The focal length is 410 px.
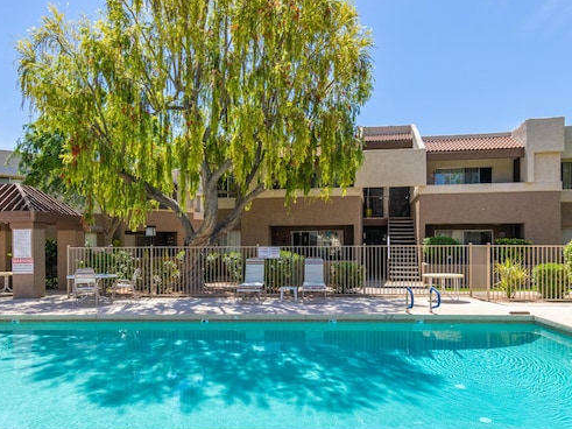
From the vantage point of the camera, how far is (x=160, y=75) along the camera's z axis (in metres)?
14.1

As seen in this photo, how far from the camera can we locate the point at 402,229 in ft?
75.9

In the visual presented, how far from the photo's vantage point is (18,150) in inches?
799

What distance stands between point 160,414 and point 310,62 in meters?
11.9

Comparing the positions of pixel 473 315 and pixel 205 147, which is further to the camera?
pixel 205 147

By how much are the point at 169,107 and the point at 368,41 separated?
25.4 feet

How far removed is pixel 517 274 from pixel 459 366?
7.57 metres

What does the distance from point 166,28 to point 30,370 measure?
10.9 metres

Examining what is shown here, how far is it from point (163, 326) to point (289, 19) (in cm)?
1015

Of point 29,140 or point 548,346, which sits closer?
point 548,346

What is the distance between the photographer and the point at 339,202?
20074mm

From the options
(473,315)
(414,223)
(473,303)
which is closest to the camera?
(473,315)

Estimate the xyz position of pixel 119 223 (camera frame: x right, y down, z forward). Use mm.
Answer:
(-8732, 452, 21482)

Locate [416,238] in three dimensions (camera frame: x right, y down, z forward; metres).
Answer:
(6.76, 1.23, 21.37)

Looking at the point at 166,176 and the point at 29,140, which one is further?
the point at 29,140

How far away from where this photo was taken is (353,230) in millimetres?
20809

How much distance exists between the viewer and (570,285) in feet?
43.6

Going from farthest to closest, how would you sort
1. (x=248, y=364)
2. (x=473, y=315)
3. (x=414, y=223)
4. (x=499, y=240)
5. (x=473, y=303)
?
1. (x=414, y=223)
2. (x=499, y=240)
3. (x=473, y=303)
4. (x=473, y=315)
5. (x=248, y=364)

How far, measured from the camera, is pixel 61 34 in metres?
13.9

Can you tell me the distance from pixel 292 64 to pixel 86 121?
23.5 ft

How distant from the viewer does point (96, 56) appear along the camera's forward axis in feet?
43.0

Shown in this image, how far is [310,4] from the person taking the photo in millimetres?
13325

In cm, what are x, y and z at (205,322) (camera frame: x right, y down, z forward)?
(-214, 287, 1099)
